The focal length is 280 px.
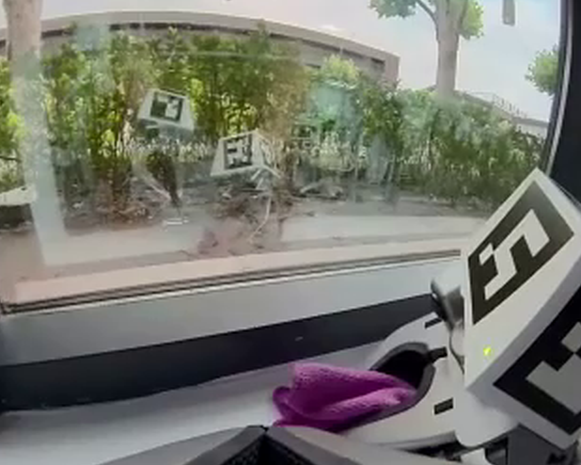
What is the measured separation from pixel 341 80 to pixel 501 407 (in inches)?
12.10

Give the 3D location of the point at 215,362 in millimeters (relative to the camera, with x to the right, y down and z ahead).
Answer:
(-61, 105, 209)

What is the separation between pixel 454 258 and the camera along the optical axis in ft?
1.350

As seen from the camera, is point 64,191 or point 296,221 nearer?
point 64,191

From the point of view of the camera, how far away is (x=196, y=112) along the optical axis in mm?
248

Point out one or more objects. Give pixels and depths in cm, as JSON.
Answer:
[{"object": "frame strip", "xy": [219, 345], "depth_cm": 20.6}, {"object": "cloth", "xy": [335, 398], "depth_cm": 16.0}]

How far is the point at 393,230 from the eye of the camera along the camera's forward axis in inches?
15.13

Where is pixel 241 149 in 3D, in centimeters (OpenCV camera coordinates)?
(-4.6, -8.1, 27.4)

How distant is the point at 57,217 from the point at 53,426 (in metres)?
0.180

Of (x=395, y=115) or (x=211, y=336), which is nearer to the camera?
(x=211, y=336)

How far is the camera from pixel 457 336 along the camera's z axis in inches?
4.96

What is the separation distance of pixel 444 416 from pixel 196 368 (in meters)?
0.180

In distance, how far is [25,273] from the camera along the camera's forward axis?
201 mm

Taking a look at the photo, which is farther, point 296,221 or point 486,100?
point 486,100

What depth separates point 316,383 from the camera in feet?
0.527

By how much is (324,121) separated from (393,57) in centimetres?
12.1

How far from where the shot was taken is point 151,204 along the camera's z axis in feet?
0.818

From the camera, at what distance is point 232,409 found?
193 millimetres
